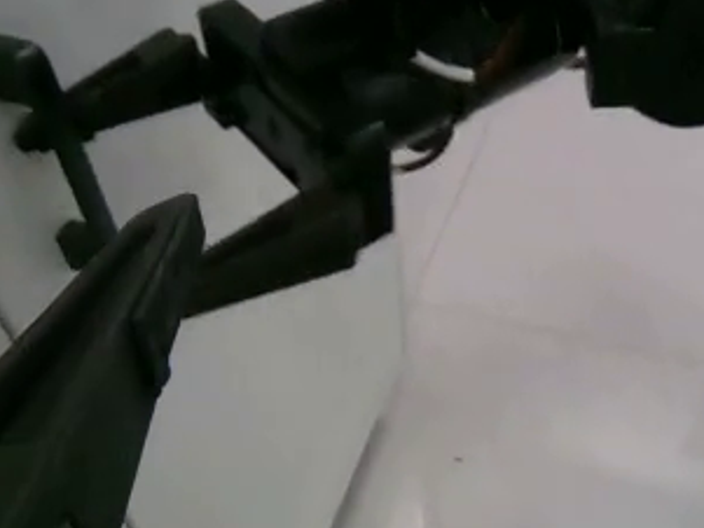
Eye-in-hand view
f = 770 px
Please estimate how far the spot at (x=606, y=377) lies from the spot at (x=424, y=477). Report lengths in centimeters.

26.8 centimeters

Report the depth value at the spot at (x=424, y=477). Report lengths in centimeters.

88.5 centimeters

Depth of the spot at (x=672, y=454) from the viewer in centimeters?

86.2 centimeters

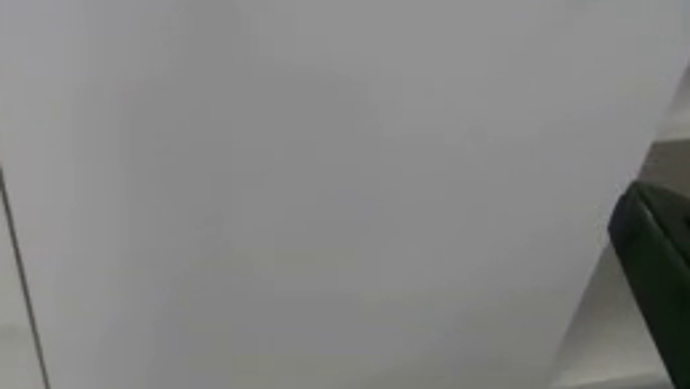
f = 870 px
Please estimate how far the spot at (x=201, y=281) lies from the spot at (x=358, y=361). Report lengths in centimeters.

15.6 centimeters

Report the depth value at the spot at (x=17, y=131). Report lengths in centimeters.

43.2 centimeters

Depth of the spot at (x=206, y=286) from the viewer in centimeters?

54.3 centimeters

